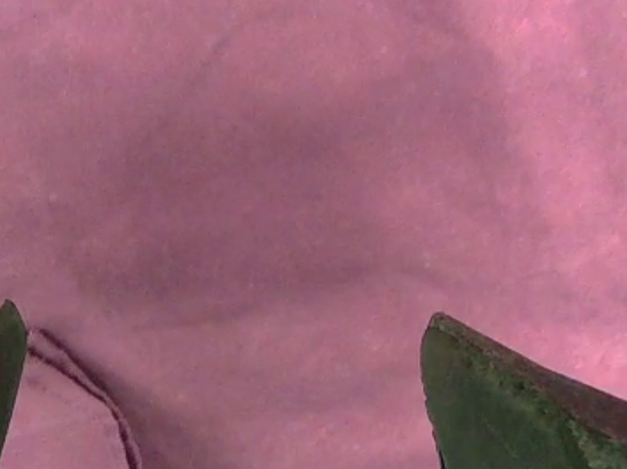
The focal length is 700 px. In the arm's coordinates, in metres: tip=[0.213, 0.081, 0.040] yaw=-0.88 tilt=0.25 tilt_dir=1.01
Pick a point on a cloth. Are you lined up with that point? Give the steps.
Cloth: at (241, 89)
Going straight down, the gripper lands at: (227, 252)
Offset right in the picture ≈ 0.003 m
Offset up in the picture ≈ 0.043 m
Picture right, in the arm's axes = (cos(yaw), sin(yaw)) = (cos(-0.88), sin(-0.88)) = (0.637, -0.771)
Picture up, in the arm's axes = (-sin(yaw), cos(yaw)) = (0.771, 0.637)
Move = offset right * picture right + offset up * picture up = 0.003 * (0.637, -0.771) + 0.043 * (0.771, 0.637) = (0.035, 0.025) m
Goal = tip + move = (0.213, 0.081) + (0.035, 0.025) = (0.248, 0.106) m
Length of the move = sqrt(0.035^2 + 0.025^2) = 0.043 m
Lined up (within 0.02 m)? 0.043 >= 0.02, so no
